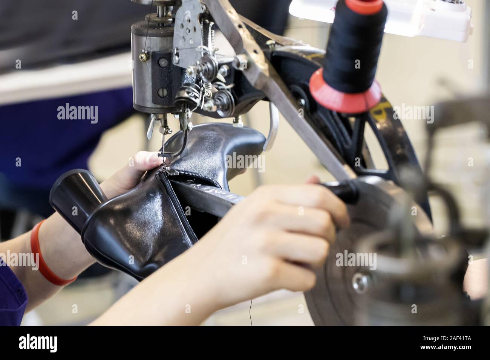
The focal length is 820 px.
- What's the span of the red spool base at (343, 98) along its longest direction, in inches?
- Approximately 2.9 inches
- Report the depth value at the red spool base at (343, 98). Measure in inches.
- Approximately 33.7 inches
